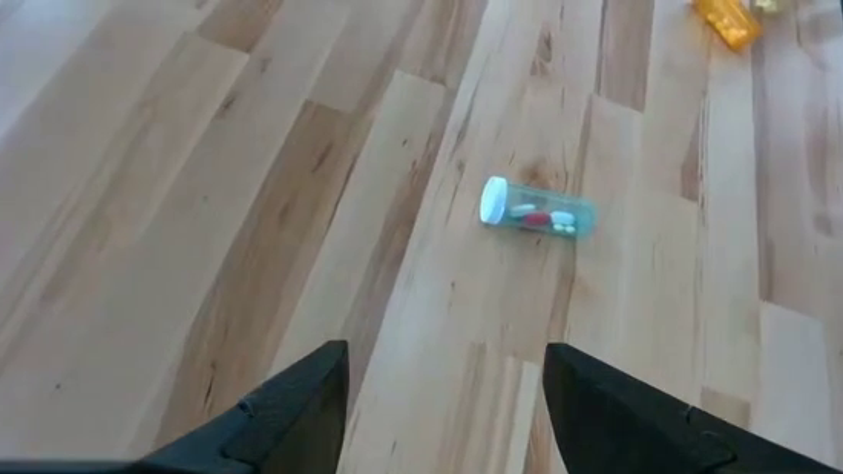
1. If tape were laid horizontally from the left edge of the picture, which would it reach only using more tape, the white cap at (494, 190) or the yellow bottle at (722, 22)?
the yellow bottle
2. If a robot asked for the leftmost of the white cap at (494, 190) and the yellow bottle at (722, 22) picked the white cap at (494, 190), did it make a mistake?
no
